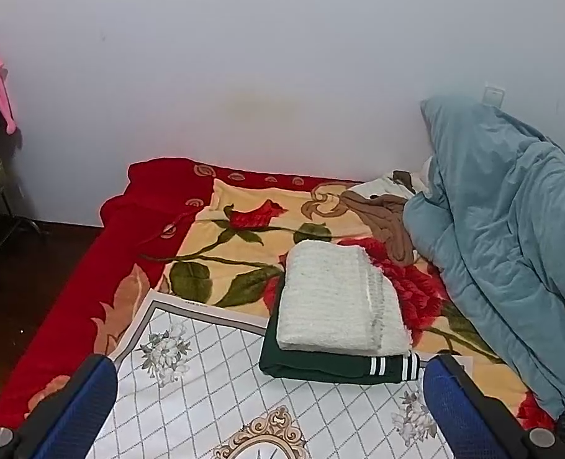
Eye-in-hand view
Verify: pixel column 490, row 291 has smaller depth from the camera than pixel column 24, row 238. yes
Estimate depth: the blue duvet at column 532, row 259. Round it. 77 centimetres
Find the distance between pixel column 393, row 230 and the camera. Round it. 111 centimetres
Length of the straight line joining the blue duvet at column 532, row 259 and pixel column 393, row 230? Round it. 43 centimetres
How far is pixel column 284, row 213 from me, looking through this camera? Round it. 121 centimetres
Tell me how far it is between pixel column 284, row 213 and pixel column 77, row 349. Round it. 73 centimetres
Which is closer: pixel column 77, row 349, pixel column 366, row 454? pixel column 366, row 454
